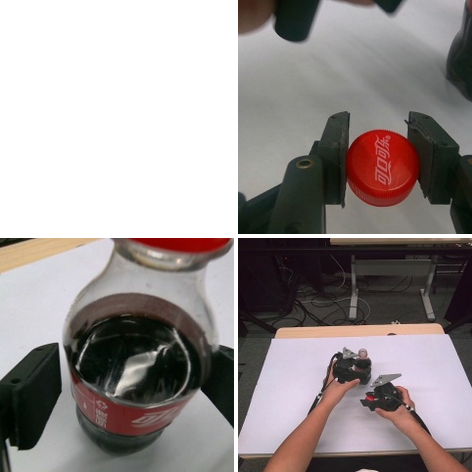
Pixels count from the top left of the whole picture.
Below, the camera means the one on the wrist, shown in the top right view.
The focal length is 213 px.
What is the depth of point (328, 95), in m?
0.18
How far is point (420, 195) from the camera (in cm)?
13.6
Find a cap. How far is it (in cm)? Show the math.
Position in the image: (383, 167)
Opposite edges: (383, 129), (383, 206)
Size in the image = 206 - 129 = 77 px
Actual size ~ 3.0 cm
Distance = focal length * actual size / size in the image = 213 * 3.0 / 77 = 8.3 cm
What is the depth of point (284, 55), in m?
0.22
